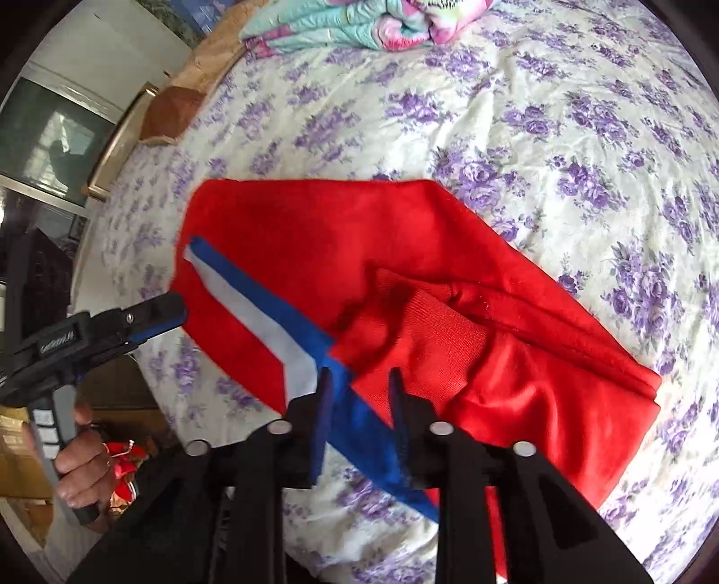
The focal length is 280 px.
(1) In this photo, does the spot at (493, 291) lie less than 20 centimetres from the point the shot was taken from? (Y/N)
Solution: Y
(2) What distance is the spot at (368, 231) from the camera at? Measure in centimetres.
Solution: around 19.1 centimetres
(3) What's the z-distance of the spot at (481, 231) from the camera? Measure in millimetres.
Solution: around 160 millimetres
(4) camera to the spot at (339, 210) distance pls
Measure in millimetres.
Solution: around 195 millimetres
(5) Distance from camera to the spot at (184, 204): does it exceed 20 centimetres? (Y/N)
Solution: Y
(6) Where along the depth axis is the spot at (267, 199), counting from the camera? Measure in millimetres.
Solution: around 209 millimetres
